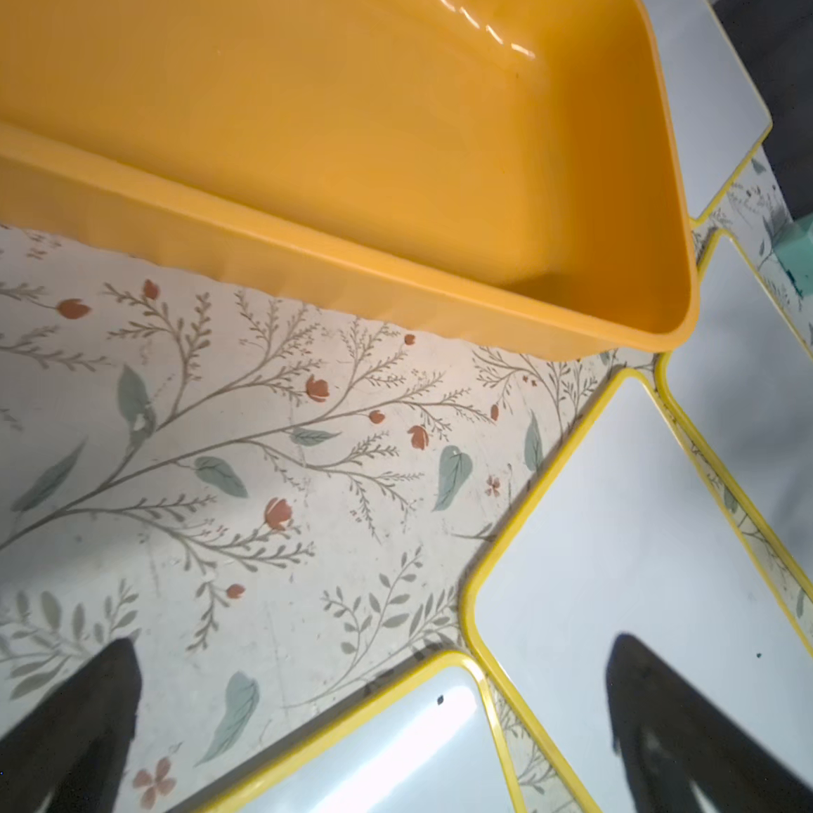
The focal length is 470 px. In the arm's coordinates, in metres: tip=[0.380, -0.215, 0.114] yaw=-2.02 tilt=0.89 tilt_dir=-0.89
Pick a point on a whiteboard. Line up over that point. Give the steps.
Whiteboard: pixel (620, 552)
Where the gripper would land: (248, 612)
Gap right in the picture: about 0.217 m
Gap up in the picture: about 0.019 m
Picture right, in the arm's axes = (cos(yaw), sin(yaw)) = (cos(-2.02), sin(-2.02)) = (-0.434, -0.901)
Picture up, in the arm's axes = (-sin(yaw), cos(yaw)) = (0.901, -0.434)
Move = gap right * picture right + gap up * picture up = 0.217 * (-0.434, -0.901) + 0.019 * (0.901, -0.434) = (-0.077, -0.204) m
Target = tip + move = (0.380, -0.215) + (-0.077, -0.204) = (0.303, -0.419) m
Distance to move = sqrt((-0.077)^2 + (-0.204)^2) = 0.218 m
Already lined up (within 0.02 m)? 0.218 >= 0.02, so no
